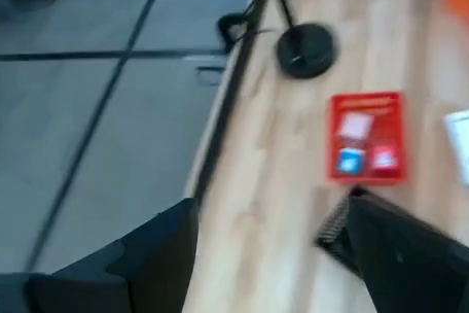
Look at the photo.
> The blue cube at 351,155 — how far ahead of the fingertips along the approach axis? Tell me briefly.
The axial distance from the jaws to the blue cube at 351,155 is 15.8in.
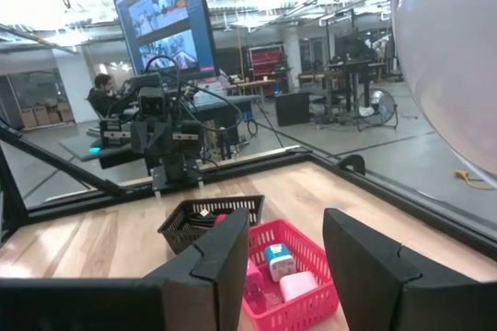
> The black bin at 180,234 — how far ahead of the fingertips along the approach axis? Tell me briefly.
The axial distance from the jaws to the black bin at 180,234 is 11.4in.
